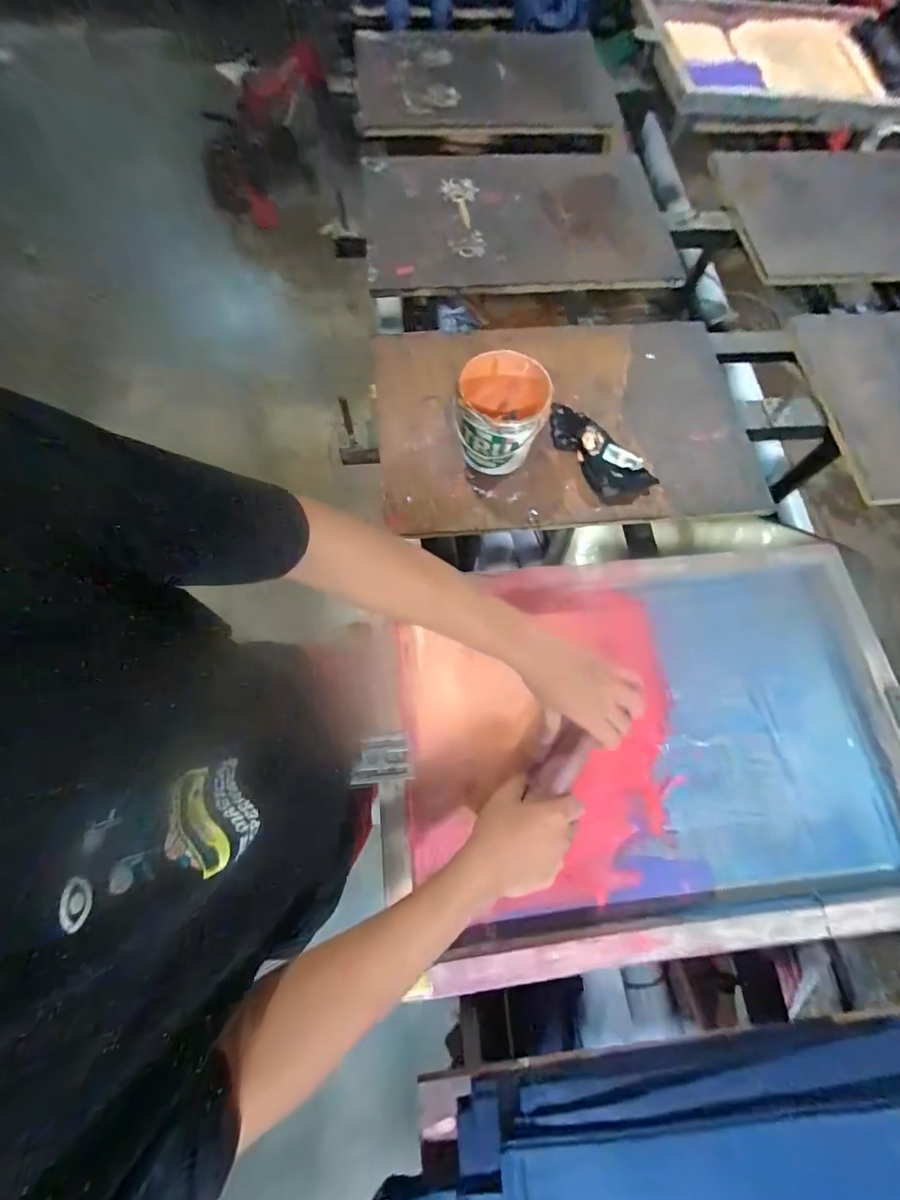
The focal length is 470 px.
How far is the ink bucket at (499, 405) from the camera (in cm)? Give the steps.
Edges: (502, 350), (502, 476)
Real size ≈ 18.1 cm
Apparent size = 476 - 350 = 126 px
Depth = focal length * real size / apparent size = 470 * 18.1 / 126 = 67.5 cm
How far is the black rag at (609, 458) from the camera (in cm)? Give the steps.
Edges: (553, 403), (635, 499)
Real size ≈ 19.4 cm
Apparent size = sqrt((635 - 553)^2 + (499 - 403)^2) = 126 px
Depth = focal length * real size / apparent size = 470 * 19.4 / 126 = 72.4 cm
